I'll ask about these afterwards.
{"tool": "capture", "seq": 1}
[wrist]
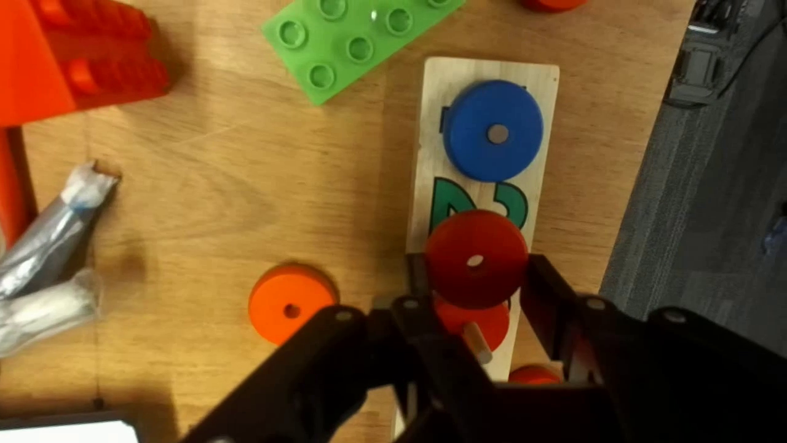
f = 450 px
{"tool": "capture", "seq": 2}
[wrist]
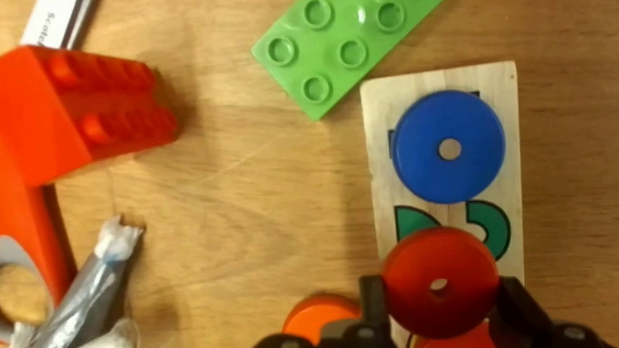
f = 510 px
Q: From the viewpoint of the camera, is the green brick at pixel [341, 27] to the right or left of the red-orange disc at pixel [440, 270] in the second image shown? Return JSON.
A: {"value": "left"}
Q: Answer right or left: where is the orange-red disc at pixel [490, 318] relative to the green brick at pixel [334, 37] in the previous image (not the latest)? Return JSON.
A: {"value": "right"}
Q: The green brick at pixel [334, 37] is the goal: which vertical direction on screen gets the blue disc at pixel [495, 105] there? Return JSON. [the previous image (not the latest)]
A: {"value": "up"}
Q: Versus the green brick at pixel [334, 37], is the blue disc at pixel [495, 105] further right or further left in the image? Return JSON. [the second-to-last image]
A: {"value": "right"}
